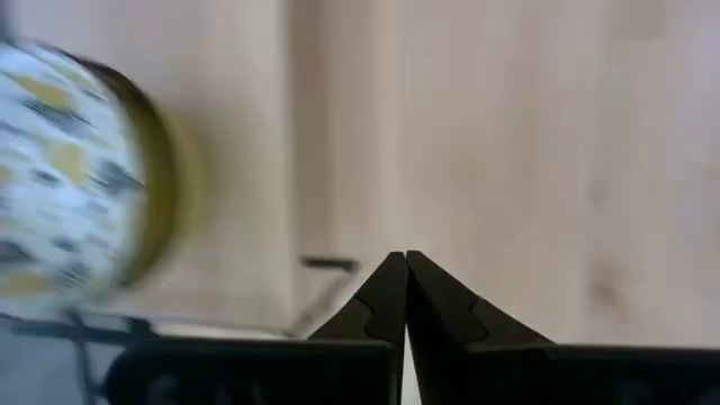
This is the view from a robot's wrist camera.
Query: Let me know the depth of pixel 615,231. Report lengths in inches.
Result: 12.4 in
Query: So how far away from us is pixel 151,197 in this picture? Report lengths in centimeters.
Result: 15.8 cm
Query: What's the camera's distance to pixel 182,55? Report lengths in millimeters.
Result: 220 mm
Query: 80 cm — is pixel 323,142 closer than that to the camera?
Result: yes
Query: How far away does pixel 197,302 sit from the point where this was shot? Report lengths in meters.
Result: 0.242 m
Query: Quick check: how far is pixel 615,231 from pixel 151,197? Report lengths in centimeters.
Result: 35.2 cm
